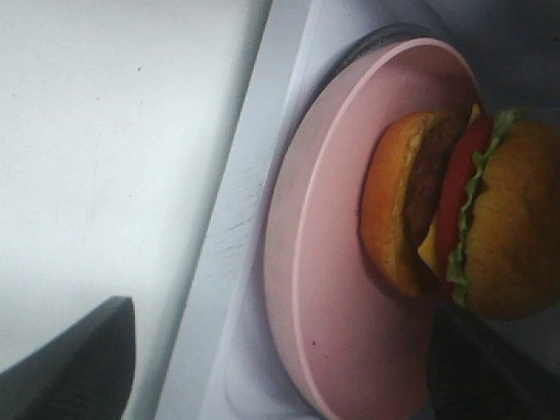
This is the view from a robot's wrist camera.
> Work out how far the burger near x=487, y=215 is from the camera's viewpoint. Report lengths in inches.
Close to 9.5in.
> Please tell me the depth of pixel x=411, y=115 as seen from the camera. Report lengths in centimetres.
The camera is 28.1cm from pixel x=411, y=115.
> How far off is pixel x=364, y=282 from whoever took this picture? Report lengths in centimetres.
Roughly 30.1cm.
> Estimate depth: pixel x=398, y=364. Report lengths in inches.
Approximately 12.0in.
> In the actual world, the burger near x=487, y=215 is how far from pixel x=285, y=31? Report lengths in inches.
Looks like 4.9in.
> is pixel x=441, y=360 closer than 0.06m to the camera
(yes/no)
no
